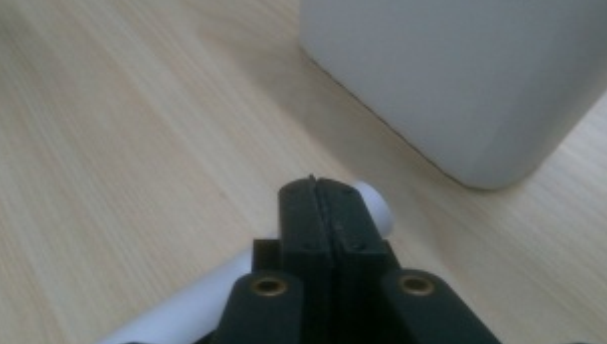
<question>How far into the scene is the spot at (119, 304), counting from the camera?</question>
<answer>It's about 15.9 centimetres away.</answer>
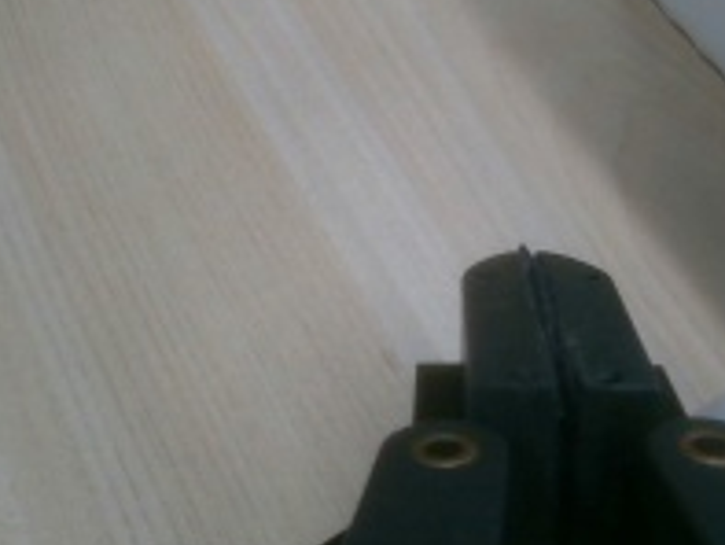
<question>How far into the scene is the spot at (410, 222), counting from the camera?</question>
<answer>It's about 15.0 centimetres away.</answer>
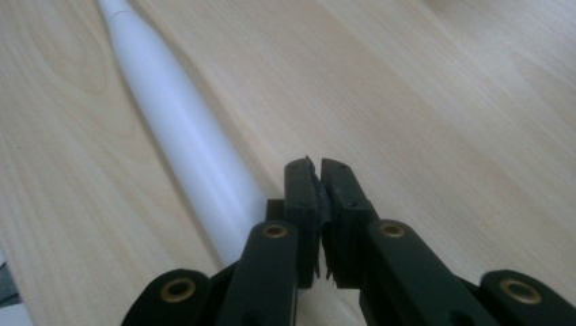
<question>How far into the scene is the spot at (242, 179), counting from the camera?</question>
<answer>It's about 10.1 centimetres away.</answer>
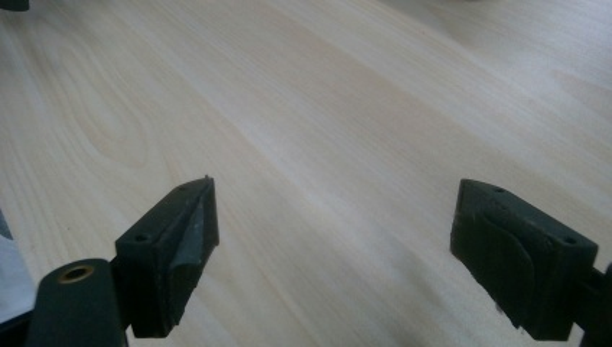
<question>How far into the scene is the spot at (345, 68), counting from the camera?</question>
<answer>It's about 18.2 centimetres away.</answer>
